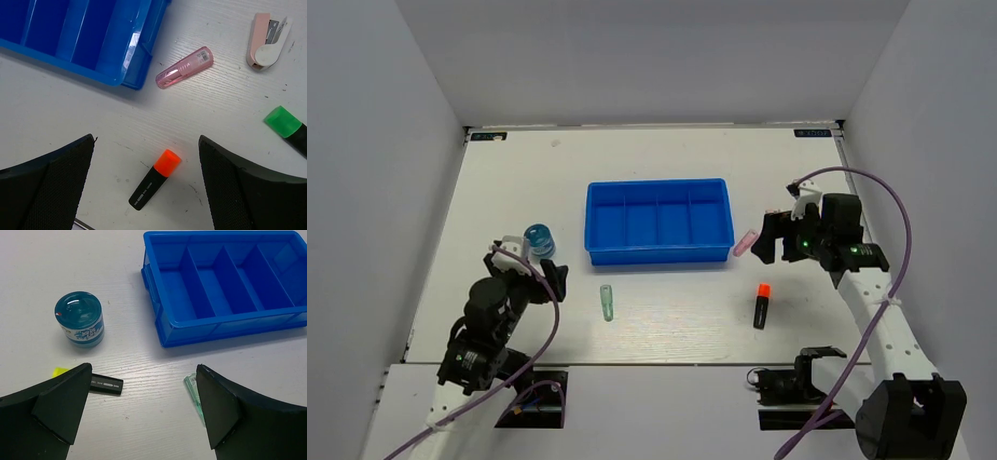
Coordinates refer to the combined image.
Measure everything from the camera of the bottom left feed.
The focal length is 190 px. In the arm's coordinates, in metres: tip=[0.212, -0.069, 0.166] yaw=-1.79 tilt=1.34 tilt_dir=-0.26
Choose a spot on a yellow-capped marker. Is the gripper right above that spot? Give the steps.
Yellow-capped marker: at (103, 384)
Going straight down, the gripper lands at: (129, 401)
Offset right in the picture ≈ -0.040 m
Offset up in the picture ≈ 0.022 m
Picture right, in the arm's axes = (cos(yaw), sin(yaw)) = (cos(-1.79), sin(-1.79)) = (-0.217, -0.976)
Picture up, in the arm's axes = (-sin(yaw), cos(yaw)) = (0.976, -0.217)
Move = offset right · picture right + offset up · picture up = -0.040 · (-0.217, -0.976) + 0.022 · (0.976, -0.217) = (0.030, 0.034) m
New position = tip + move = (0.212, -0.069) + (0.030, 0.034) = (0.242, -0.035) m
Distance to move = √(0.030² + 0.034²) = 0.045 m
Lined up (within 0.02 m)? 0.045 ≥ 0.02, so no
